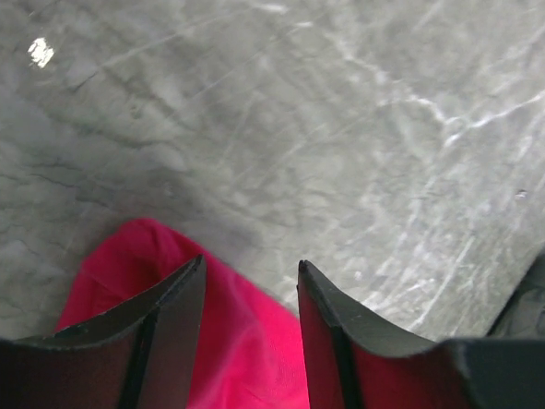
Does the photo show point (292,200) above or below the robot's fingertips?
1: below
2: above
2
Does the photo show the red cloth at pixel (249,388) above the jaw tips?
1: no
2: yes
1
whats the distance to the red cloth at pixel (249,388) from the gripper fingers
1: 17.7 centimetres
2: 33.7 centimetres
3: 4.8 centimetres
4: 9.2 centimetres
4
